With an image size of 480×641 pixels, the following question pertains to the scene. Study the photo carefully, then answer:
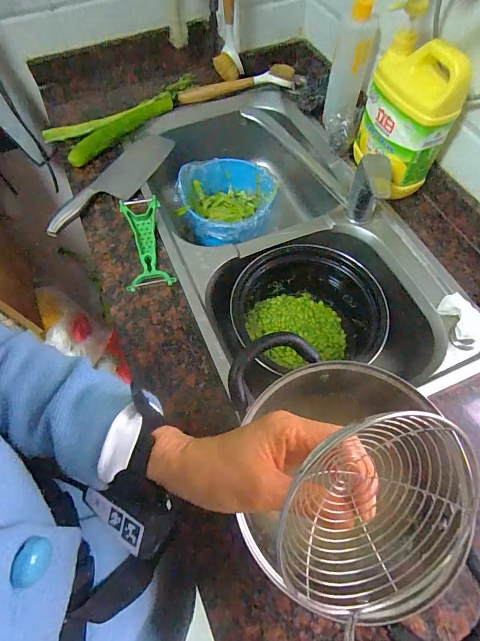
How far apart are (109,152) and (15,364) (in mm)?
607

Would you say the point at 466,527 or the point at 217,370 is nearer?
the point at 466,527

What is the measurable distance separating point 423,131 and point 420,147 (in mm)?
23

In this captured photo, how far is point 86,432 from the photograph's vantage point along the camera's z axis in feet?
0.812

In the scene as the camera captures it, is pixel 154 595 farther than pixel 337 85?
No

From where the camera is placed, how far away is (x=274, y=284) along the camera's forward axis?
25.81 inches

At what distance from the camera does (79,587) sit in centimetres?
30.0

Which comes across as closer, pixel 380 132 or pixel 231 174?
pixel 380 132

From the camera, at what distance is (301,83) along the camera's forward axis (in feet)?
2.665

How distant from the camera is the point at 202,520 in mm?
424

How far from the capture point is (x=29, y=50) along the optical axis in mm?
797

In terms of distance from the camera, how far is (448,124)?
20.44 inches

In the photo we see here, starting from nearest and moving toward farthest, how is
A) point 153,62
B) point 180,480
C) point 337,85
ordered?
point 180,480, point 337,85, point 153,62

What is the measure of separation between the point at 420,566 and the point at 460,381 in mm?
363

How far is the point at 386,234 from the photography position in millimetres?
635

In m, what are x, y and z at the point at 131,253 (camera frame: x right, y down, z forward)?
(-0.182, -0.111, 0.604)

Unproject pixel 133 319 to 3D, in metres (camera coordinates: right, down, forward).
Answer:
(-0.163, -0.001, 0.550)

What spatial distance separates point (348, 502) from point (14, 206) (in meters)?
1.163

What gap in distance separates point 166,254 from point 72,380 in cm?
37.7

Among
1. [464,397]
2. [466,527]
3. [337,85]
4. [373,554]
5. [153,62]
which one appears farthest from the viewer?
[153,62]

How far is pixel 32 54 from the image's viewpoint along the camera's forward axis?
806 millimetres

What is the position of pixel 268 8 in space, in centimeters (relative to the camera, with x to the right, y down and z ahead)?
(6.2, -66.6, 77.1)

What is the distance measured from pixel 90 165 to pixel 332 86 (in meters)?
0.512
